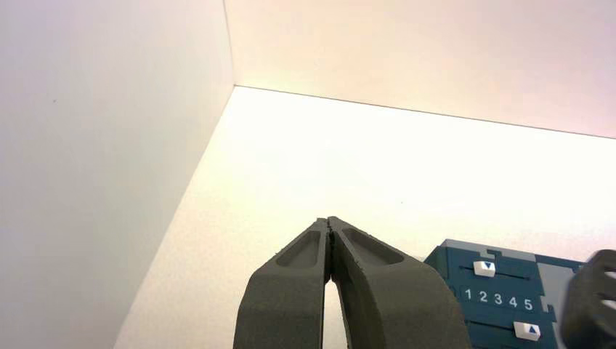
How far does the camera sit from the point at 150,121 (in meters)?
0.38

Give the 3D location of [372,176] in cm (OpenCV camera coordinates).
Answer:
(10.8, 0.1, 52.2)

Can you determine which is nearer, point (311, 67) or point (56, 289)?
point (56, 289)

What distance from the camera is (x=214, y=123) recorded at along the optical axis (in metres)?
0.57

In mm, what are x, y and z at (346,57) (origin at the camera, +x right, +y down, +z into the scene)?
(71, -212, 561)

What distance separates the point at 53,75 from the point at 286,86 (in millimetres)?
430

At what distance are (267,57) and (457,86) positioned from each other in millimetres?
351

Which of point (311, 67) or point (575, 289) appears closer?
point (575, 289)

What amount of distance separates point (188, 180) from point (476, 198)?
461 mm

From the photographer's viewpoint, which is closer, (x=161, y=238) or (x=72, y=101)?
(x=72, y=101)

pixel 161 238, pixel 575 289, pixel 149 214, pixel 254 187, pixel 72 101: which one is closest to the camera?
pixel 575 289

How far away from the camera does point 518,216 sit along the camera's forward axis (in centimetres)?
48.3

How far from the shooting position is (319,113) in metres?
0.61

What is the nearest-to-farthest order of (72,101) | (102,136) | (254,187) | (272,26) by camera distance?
1. (72,101)
2. (102,136)
3. (254,187)
4. (272,26)

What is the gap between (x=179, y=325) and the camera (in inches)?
15.14

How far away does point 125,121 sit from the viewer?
336 millimetres

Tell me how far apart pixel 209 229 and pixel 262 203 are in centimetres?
8.6

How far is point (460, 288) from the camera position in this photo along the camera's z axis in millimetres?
334

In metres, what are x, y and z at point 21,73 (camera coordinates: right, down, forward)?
(-0.204, -0.073, 0.222)

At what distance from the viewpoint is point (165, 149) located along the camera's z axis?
0.42 metres

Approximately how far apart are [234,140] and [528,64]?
50.8 cm

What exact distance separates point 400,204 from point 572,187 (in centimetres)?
29.6

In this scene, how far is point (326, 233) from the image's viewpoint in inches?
4.82
